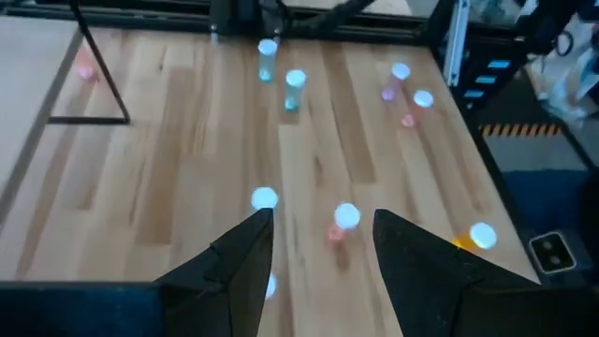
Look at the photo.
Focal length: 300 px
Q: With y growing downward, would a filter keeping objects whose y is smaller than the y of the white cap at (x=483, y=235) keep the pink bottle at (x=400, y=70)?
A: Yes
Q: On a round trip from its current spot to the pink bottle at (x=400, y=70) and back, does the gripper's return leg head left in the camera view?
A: Yes
